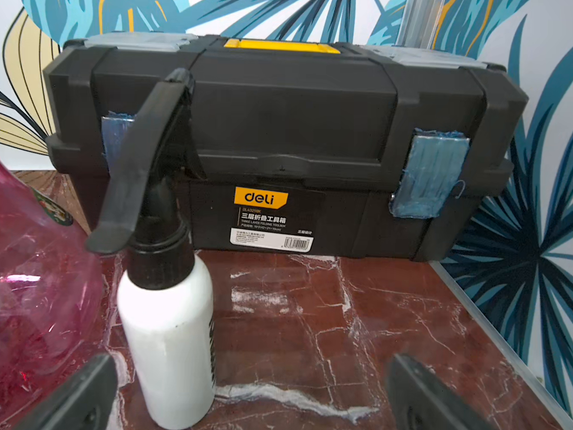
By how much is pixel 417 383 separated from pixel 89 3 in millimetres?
495

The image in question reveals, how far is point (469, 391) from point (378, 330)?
6.9 centimetres

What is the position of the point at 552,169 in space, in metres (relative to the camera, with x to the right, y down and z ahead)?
(0.235, -0.039, 0.289)

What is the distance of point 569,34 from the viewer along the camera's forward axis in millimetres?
269

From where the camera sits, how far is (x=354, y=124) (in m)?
0.243

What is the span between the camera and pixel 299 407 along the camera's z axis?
0.208 meters

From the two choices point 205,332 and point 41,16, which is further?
point 41,16

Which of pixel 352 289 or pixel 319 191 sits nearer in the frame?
pixel 319 191

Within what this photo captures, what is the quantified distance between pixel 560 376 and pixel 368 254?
0.184 meters

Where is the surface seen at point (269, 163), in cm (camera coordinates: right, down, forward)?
(-1.6, -4.2, 24.8)

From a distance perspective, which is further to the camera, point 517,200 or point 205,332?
point 517,200

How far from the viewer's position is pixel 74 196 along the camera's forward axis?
359 mm

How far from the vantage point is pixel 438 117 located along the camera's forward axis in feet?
0.818

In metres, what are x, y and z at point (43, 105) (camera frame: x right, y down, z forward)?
(-0.367, -0.154, 0.386)

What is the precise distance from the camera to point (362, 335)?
260 millimetres

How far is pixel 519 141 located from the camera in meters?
0.313

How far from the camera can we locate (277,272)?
302 mm

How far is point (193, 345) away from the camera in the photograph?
150 millimetres

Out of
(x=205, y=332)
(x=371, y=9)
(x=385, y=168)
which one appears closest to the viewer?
(x=205, y=332)

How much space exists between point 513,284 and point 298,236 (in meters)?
0.226

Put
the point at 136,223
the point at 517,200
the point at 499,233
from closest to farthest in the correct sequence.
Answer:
1. the point at 136,223
2. the point at 517,200
3. the point at 499,233

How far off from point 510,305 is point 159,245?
0.366 metres

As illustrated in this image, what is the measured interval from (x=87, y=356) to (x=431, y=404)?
23.2cm
